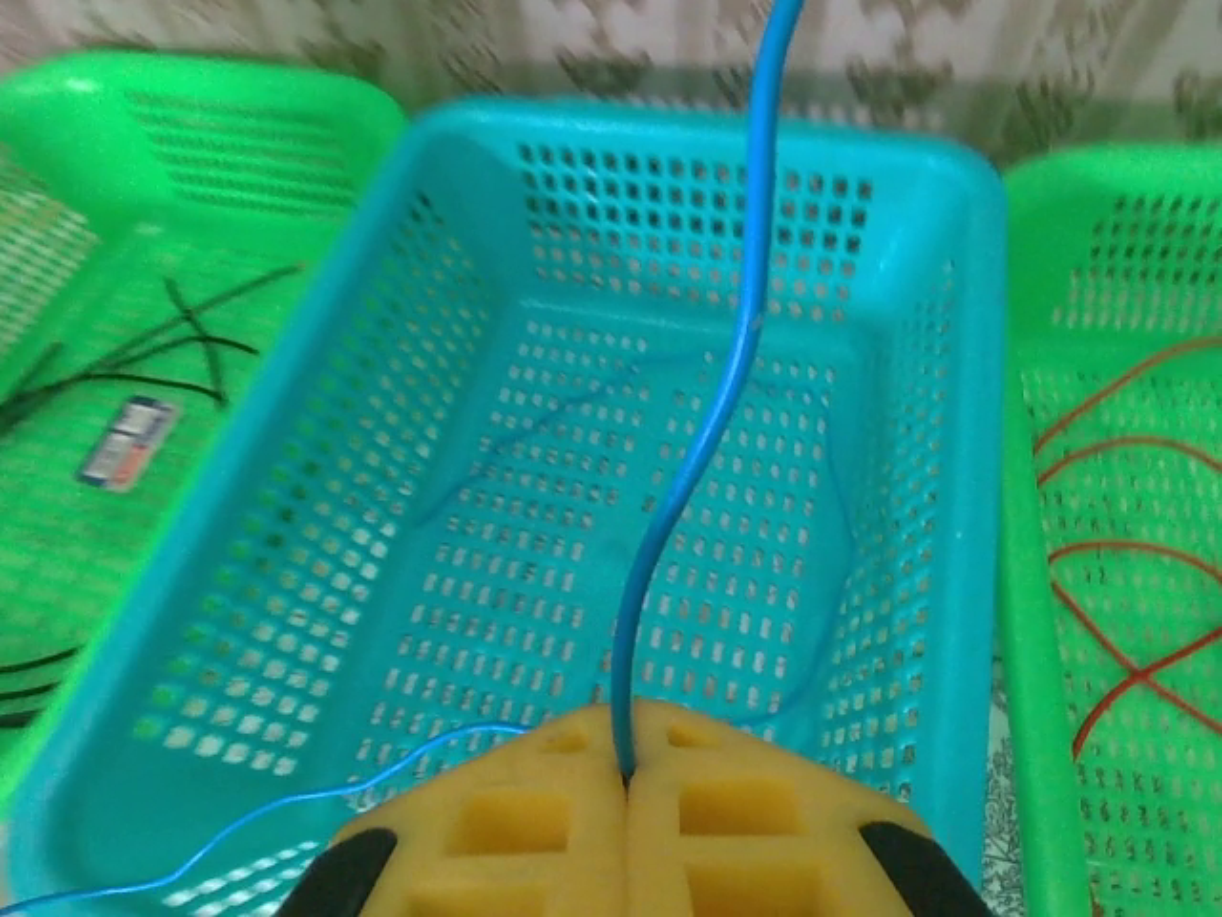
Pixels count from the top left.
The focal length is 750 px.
Which side of the image would the green basket near [1114, 224] move toward on its way to the blue basket near [392, 564], the left or the right?
=> left
If the green basket near [1114, 224] were picked up and set down at the sticker, which way would it have moved across the image: left or right?
=> left
Hey, in this wrist-cam shot, is the blue basket near [392, 564] down or up from the sticker?
=> down
